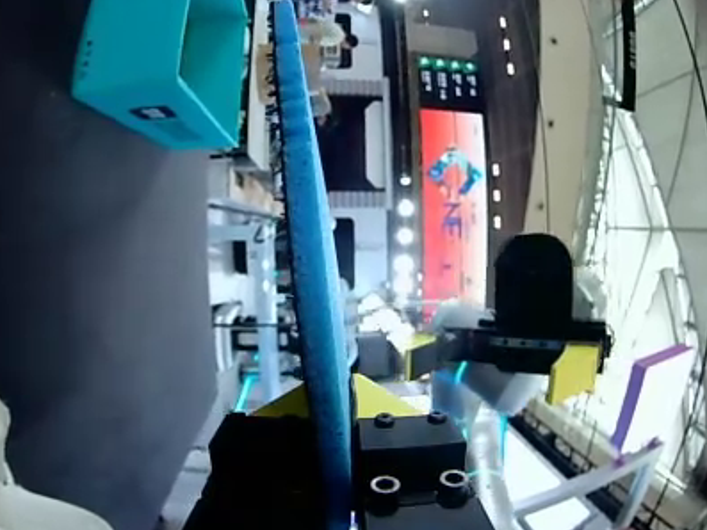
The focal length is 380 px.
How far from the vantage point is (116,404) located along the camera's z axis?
0.424m

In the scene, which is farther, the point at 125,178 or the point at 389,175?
the point at 389,175

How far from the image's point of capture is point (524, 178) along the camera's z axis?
5871 mm

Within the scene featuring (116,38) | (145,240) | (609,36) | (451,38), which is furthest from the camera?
(451,38)

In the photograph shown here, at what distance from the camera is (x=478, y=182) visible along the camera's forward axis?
6596 millimetres

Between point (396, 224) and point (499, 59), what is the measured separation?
3.763 meters

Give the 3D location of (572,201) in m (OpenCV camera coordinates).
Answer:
(3.557, -0.950, 5.309)

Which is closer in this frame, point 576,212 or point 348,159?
point 576,212

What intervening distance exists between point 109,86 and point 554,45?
6.524 meters

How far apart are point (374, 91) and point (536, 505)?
22.530 ft

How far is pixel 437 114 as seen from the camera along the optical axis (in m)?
6.438

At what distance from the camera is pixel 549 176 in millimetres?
5277

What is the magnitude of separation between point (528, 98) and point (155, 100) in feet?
21.697

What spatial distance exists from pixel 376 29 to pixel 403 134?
226.5 cm

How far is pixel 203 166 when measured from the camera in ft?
2.962

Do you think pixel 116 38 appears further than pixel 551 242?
Yes

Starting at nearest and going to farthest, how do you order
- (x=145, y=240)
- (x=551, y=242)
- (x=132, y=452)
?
(x=551, y=242) < (x=132, y=452) < (x=145, y=240)

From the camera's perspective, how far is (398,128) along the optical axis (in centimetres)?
666.0

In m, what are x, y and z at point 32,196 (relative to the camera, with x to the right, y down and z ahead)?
(-0.309, -0.059, 0.262)

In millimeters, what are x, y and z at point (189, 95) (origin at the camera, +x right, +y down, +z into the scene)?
(-184, -188, 363)

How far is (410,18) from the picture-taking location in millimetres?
6105

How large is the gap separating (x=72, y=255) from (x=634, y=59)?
21.405 feet

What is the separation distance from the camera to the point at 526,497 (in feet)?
5.709
